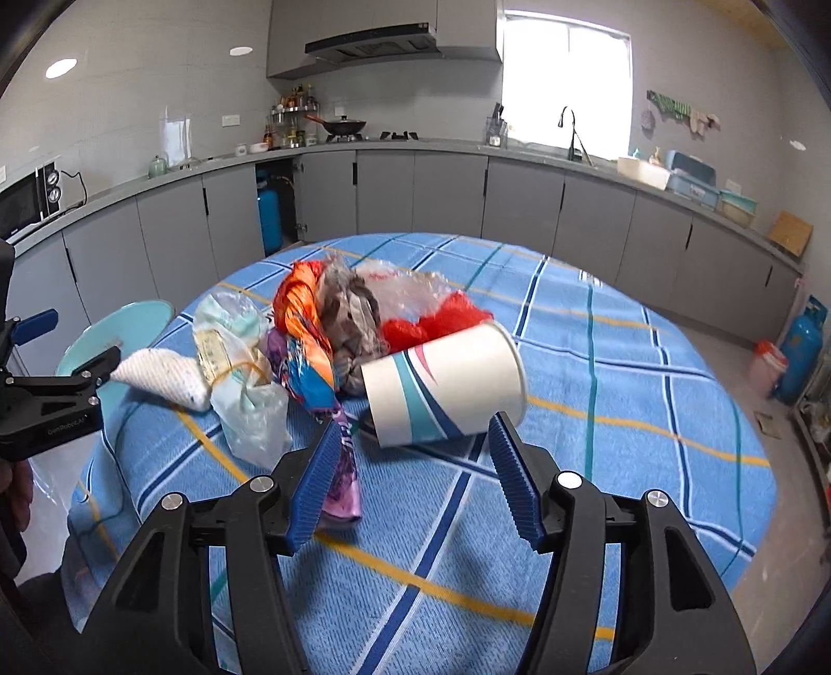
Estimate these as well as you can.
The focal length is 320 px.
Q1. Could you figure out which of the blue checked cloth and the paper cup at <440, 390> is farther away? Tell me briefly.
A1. The paper cup sits farther back.

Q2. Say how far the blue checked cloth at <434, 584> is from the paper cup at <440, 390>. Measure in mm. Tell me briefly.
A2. Somewhere around 100 mm.

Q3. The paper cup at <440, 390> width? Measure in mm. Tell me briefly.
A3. Just about 58 mm.

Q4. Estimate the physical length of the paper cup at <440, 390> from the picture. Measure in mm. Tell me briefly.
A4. Around 86 mm, longest side.

